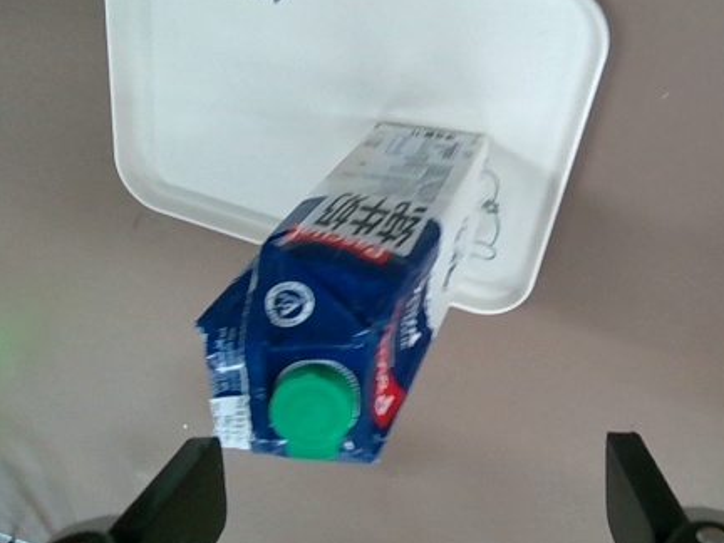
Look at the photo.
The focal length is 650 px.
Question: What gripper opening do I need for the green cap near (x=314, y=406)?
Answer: 0.033 meters

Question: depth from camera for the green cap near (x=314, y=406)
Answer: 0.236 meters

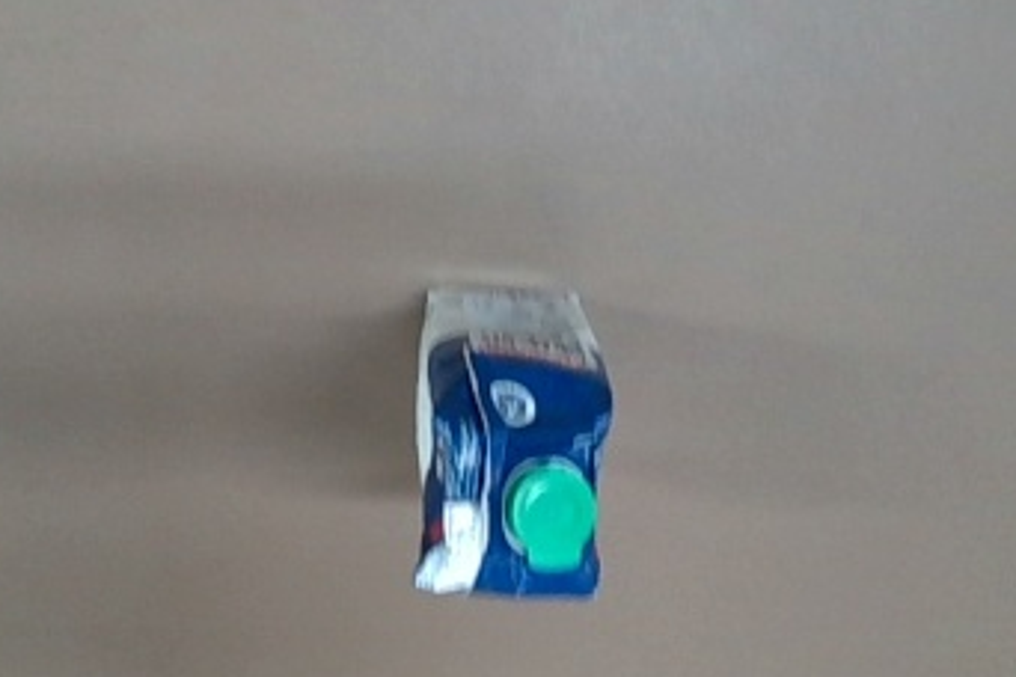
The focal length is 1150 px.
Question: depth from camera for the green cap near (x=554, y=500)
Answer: 0.401 meters

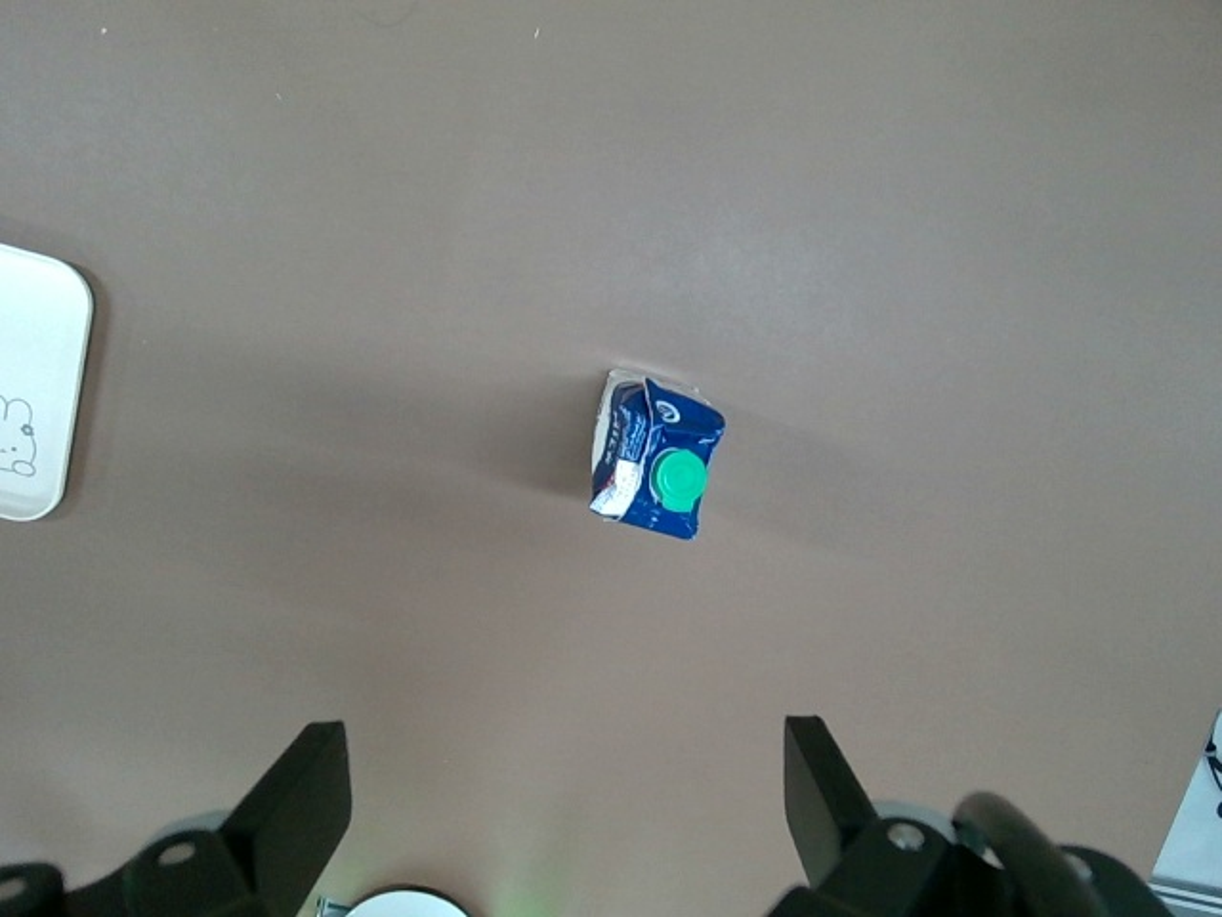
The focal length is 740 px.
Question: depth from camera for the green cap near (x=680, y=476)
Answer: 0.426 meters

